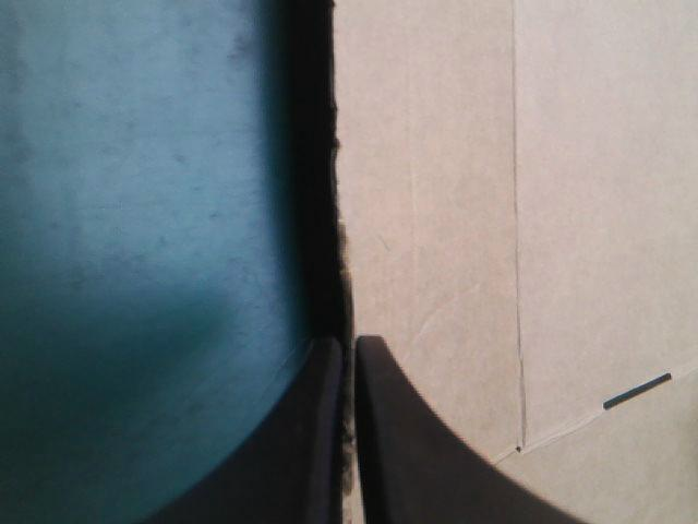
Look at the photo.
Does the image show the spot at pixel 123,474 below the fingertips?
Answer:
Yes.
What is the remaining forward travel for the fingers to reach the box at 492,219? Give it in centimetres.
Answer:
Approx. 10.7cm.
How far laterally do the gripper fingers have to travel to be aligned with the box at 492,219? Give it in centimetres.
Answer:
Right 6.0cm.
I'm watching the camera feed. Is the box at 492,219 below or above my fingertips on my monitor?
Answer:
Above.
